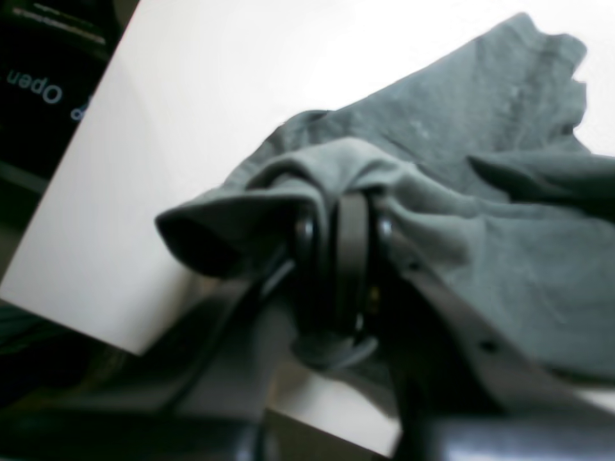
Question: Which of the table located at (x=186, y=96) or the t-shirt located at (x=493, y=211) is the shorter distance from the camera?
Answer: t-shirt

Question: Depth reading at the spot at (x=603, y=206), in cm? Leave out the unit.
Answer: 21.1

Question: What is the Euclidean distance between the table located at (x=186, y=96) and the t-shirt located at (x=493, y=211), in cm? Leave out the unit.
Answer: 23.8

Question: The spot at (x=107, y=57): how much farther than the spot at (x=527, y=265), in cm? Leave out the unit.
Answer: 52.3

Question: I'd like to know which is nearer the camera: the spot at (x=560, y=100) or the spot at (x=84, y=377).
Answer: spot at (x=560, y=100)

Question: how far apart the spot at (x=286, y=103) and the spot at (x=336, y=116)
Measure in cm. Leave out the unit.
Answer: 5.0

